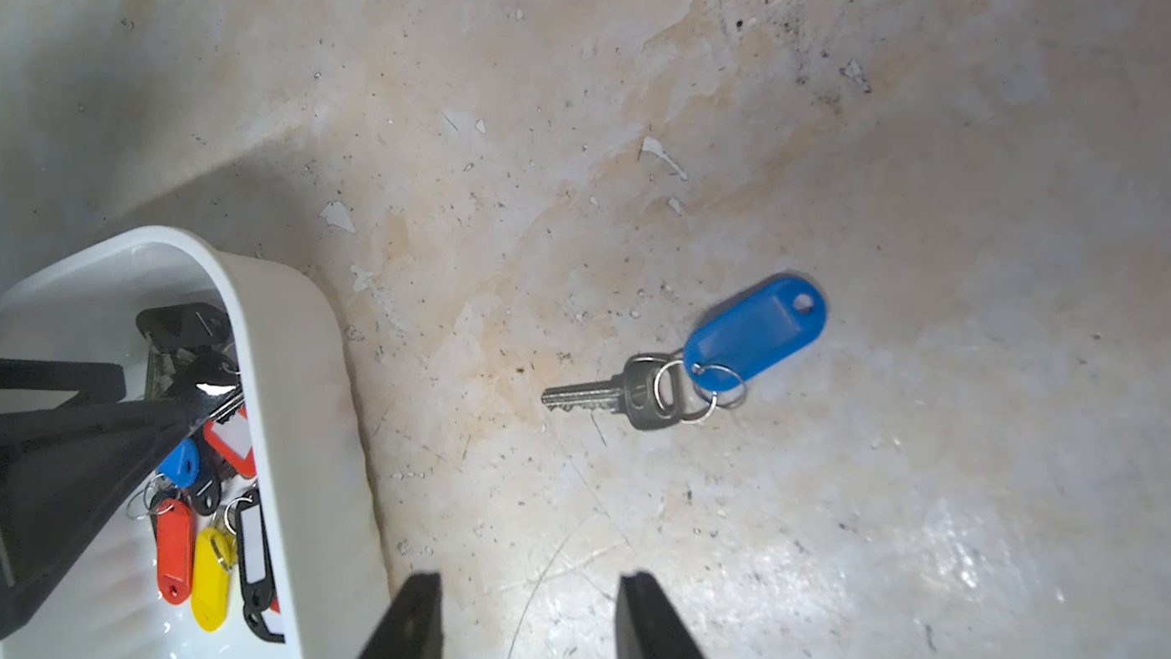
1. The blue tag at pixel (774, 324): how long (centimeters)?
4.8
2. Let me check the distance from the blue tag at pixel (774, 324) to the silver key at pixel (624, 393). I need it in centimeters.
5.4
